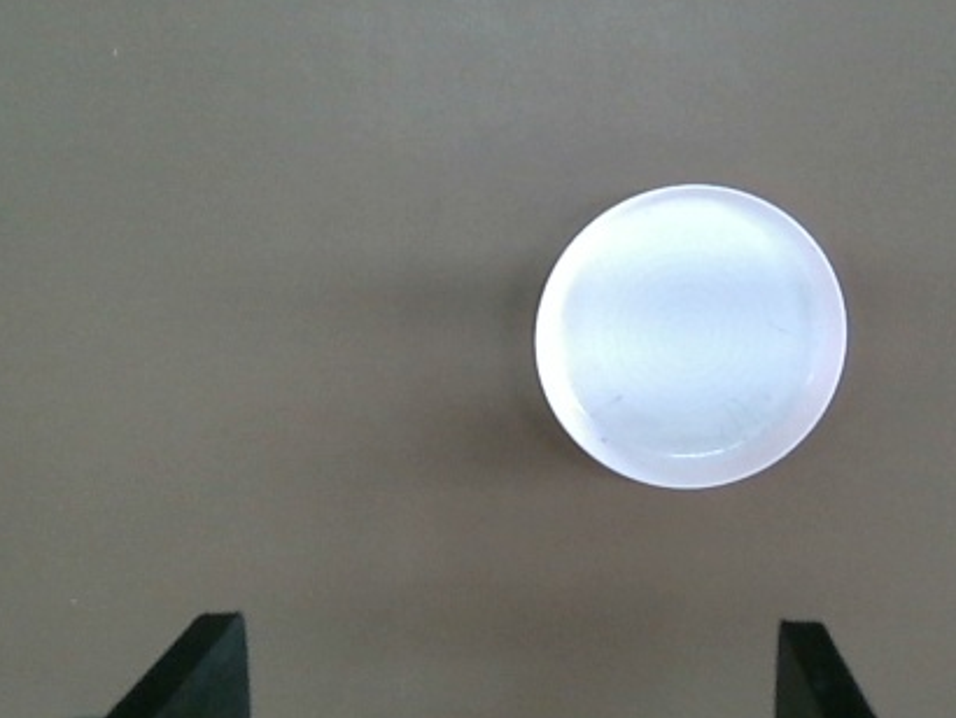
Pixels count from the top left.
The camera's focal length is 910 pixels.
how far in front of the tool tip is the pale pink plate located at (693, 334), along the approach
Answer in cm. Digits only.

39.1

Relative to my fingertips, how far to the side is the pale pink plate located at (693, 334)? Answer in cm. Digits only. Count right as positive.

8.4

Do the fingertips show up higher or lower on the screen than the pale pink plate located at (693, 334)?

lower

